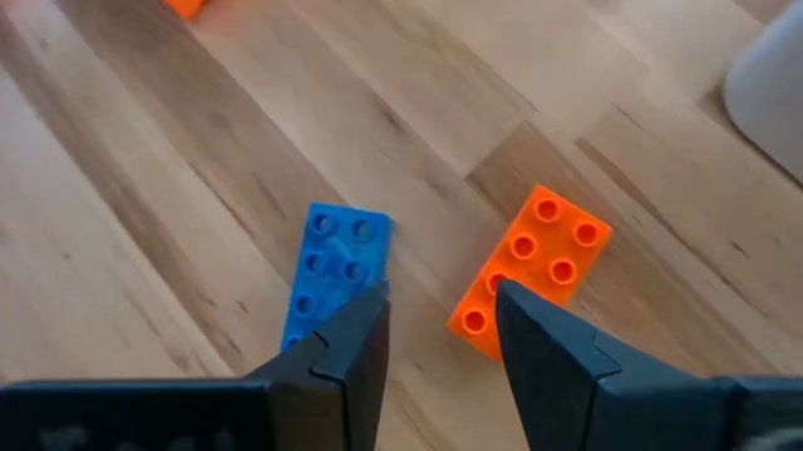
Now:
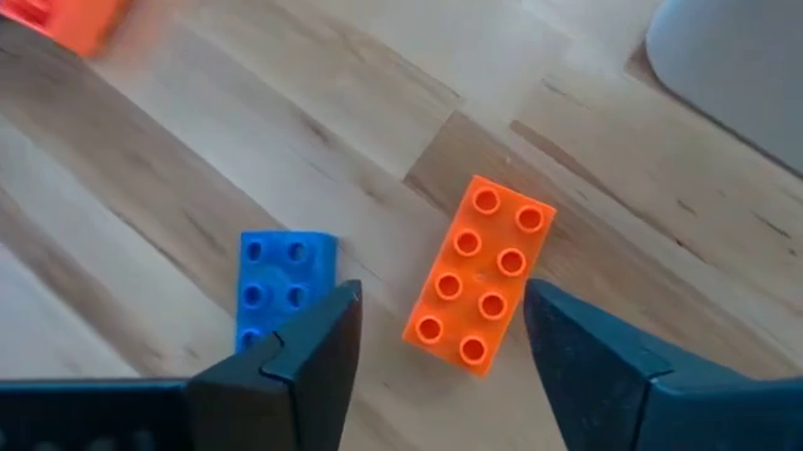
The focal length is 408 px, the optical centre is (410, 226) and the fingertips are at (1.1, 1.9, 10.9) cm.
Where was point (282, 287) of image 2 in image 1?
[341, 260]
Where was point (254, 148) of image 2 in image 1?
[329, 126]
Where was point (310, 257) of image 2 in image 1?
[372, 236]
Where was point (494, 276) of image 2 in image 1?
[544, 281]
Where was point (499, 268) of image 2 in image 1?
[550, 275]
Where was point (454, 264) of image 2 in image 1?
[507, 265]
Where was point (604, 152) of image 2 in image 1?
[665, 183]
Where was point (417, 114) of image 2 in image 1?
[488, 118]
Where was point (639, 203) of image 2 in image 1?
[692, 238]
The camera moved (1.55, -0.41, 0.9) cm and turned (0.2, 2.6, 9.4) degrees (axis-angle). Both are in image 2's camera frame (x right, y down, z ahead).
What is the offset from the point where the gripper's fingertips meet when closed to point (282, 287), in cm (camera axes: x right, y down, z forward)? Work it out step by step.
Same point in image 1: (341, 260)
Lens distortion: small
With the camera's turn undone = (341, 260) rotated by (-0.2, -2.6, -9.4) degrees = (329, 274)
Shift in x = 329 - 282 = 47 px
Pixels from centre = 329 - 410 = -81 px
Depth = (focal length · move right - pixels from centre · move ahead) / shift = (408 · 1.55 - (-81) · 0.9) / 47 = (632.4 - (-72.9)) / 47 = 705.3 / 47 = 15.0 cm
Right of the camera = (x - centre x) · depth / focal length = (282 - 410) · 15.0 / 408 = -4.7 cm
Down from the camera = (y - centre y) · depth / focal length = (287 - 226) · 15.0 / 408 = 2.2 cm
Offset = (right, down, depth) - fingertips = (-4.7, 2.2, 15.0) - (1.1, 1.9, 10.9) = (-5.8, 0.3, 4.1) cm
Between the fingers? no
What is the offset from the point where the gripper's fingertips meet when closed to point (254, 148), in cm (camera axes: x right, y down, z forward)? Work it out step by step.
Same point in image 1: (329, 126)
Lens distortion: small
With the camera's turn undone = (329, 126) rotated by (-0.2, -2.6, -9.4) degrees = (294, 143)
Shift in x = 294 - 254 = 40 px
Pixels from centre = 294 - 410 = -116 px
Depth = (focal length · move right - pixels from centre · move ahead) / shift = (408 · 1.55 - (-116) · 0.9) / 40 = (632.4 - (-104.4)) / 40 = 736.8 / 40 = 18.4 cm
Right of the camera = (x - centre x) · depth / focal length = (254 - 410) · 18.4 / 408 = -7.0 cm
Down from the camera = (y - centre y) · depth / focal length = (148 - 226) · 18.4 / 408 = -3.5 cm
Offset = (right, down, depth) - fingertips = (-7.0, -3.5, 18.4) - (1.1, 1.9, 10.9) = (-8.1, -5.4, 7.5) cm
Between the fingers? no
